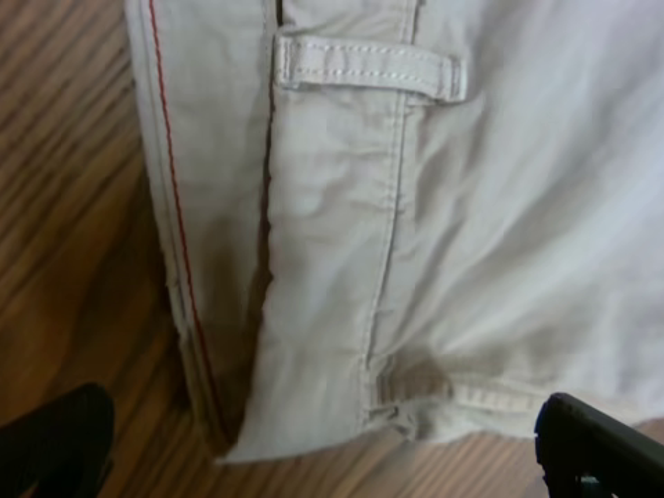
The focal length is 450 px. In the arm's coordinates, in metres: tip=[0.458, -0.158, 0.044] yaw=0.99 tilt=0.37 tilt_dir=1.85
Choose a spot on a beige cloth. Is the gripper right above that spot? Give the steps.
Beige cloth: at (518, 158)
Where the gripper would land: (296, 349)
Error right in the picture: about 0.070 m
Error up in the picture: about 0.054 m
Picture right, in the arm's axes = (cos(yaw), sin(yaw)) = (cos(0.99), sin(0.99)) = (0.549, 0.836)
Picture up, in the arm's axes = (-sin(yaw), cos(yaw)) = (-0.836, 0.549)
Move = error right * picture right + error up * picture up = 0.070 * (0.549, 0.836) + 0.054 * (-0.836, 0.549) = (-0.007, 0.088) m
Goal = tip + move = (0.458, -0.158) + (-0.007, 0.088) = (0.451, -0.070) m
Length of the move = sqrt((-0.007)^2 + 0.088^2) = 0.088 m
Lined up (within 0.02 m)? 0.088 >= 0.02, so no
